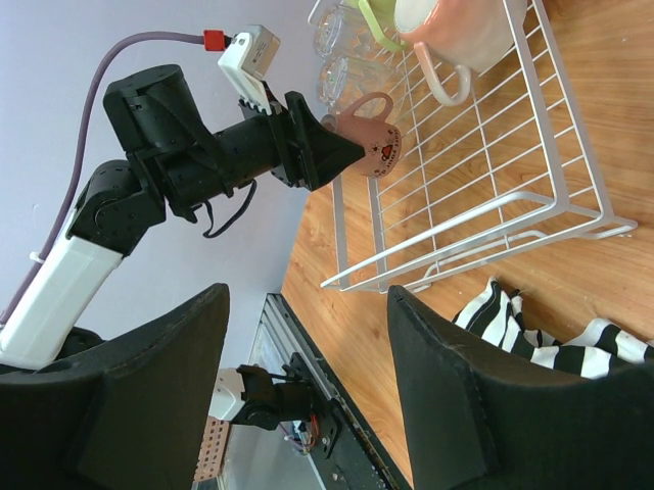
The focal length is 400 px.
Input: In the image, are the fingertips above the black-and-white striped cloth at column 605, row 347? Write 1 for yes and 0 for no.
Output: 1
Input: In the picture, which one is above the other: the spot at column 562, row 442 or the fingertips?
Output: the fingertips
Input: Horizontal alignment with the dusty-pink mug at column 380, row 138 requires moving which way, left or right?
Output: right
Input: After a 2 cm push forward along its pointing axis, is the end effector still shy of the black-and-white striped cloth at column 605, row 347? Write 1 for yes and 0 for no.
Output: 1
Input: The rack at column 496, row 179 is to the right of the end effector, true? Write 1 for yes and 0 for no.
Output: 1
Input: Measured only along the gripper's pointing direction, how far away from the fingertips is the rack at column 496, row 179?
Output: 24.1 cm
